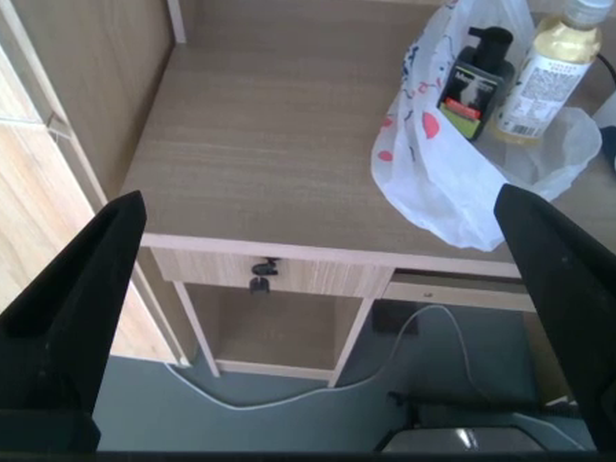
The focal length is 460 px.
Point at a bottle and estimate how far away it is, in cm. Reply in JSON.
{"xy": [561, 54], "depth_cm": 45.8}
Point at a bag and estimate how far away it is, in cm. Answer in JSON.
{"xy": [439, 173], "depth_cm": 45.3}
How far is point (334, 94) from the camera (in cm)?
60.6
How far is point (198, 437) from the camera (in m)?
1.011
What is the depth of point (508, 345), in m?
1.131
